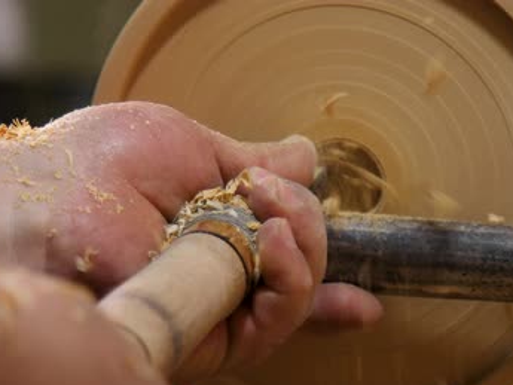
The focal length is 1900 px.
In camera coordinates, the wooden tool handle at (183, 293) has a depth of 99.9 cm.
